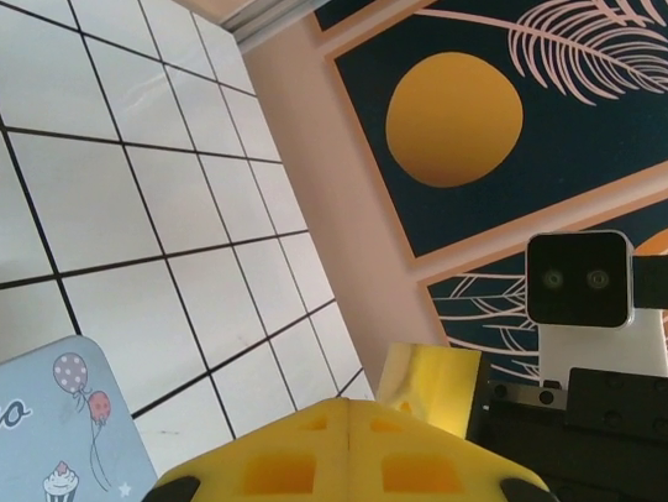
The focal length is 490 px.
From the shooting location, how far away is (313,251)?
2.155 ft

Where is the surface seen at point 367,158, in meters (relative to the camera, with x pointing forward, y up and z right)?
(0.694, 0.131, 0.048)

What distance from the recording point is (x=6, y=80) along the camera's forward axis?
323mm

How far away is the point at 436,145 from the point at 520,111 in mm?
113

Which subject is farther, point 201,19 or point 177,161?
point 201,19

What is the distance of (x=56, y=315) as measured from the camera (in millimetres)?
295

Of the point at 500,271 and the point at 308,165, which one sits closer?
the point at 500,271

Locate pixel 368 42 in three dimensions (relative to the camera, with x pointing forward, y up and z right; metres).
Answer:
(0.676, 0.291, 0.049)

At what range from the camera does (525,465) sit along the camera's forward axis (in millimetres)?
190

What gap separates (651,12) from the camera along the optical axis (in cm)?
55.3

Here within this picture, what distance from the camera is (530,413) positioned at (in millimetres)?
203

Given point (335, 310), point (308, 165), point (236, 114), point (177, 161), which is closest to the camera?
point (177, 161)

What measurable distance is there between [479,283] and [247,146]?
35.3cm

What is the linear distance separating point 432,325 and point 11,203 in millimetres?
531

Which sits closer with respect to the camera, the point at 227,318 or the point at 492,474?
the point at 492,474

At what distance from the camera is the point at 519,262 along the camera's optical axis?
2.090 ft

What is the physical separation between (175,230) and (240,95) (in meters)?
0.279

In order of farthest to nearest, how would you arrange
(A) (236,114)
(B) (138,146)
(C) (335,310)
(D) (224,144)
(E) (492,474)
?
(C) (335,310), (A) (236,114), (D) (224,144), (B) (138,146), (E) (492,474)

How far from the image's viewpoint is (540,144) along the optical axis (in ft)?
2.007

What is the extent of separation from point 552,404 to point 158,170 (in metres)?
0.362

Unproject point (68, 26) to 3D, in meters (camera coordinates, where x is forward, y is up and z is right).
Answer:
(0.392, 0.181, -0.214)

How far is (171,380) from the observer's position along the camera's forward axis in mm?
357

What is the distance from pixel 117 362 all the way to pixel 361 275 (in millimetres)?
435
